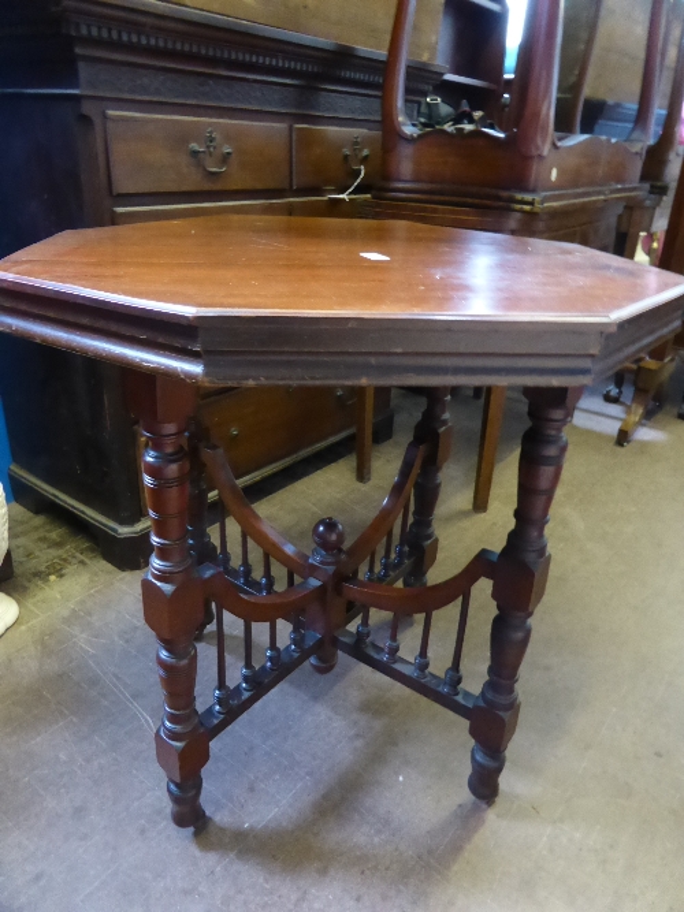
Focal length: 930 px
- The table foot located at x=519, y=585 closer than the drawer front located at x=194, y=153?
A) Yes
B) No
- A)
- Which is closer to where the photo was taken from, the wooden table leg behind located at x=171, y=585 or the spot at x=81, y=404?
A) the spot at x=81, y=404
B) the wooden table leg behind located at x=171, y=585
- B)
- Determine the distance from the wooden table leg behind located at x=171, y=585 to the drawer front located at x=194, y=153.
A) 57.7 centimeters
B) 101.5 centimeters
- B)
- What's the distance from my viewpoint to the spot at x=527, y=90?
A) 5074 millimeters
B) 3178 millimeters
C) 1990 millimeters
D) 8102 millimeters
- C)
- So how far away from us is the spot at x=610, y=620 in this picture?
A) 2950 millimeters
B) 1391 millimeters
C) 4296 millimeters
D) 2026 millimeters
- D)
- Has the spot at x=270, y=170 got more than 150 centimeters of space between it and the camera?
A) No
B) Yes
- B)
